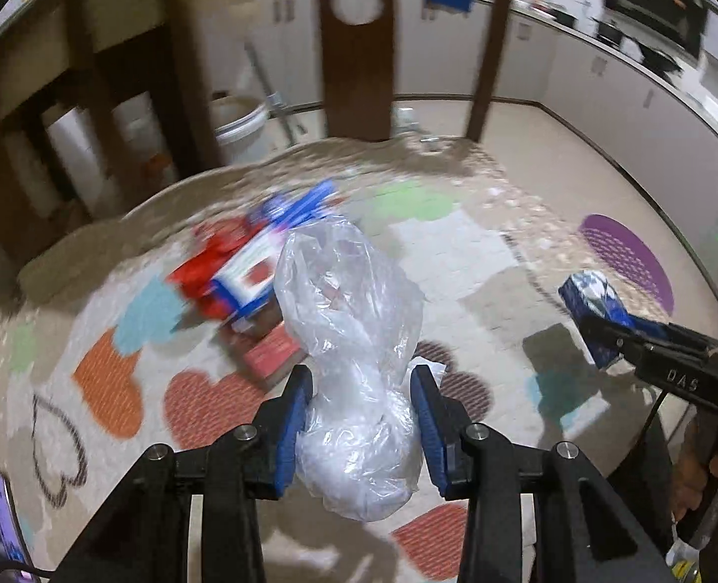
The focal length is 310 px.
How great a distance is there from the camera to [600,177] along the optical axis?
1.31 m

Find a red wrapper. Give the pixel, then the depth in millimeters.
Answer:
(210, 257), 222 millimeters

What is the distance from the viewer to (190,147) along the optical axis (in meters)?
0.27

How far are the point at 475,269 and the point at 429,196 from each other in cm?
11.7

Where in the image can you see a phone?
(8, 526)

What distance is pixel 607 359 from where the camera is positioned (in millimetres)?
155

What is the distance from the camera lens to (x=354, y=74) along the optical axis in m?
0.28

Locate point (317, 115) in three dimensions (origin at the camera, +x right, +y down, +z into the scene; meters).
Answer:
(-0.221, -0.927, 1.419)

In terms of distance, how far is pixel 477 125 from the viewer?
0.38 m

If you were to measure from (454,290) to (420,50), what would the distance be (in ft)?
5.58

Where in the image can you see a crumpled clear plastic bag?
(352, 362)

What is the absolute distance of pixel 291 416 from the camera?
8.6 cm

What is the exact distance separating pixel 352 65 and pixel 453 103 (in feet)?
5.89

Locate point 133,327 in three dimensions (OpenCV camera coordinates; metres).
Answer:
(-0.218, 0.034, 0.237)

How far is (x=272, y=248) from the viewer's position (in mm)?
207

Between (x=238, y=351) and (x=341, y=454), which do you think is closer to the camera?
(x=341, y=454)

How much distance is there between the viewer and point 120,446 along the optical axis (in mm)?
172

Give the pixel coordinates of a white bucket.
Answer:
(240, 127)

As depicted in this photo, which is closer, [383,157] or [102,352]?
[102,352]

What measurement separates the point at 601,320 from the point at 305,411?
0.606 ft

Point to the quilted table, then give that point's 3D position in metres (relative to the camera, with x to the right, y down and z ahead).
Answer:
(464, 262), at (0.102, -0.028, 0.285)
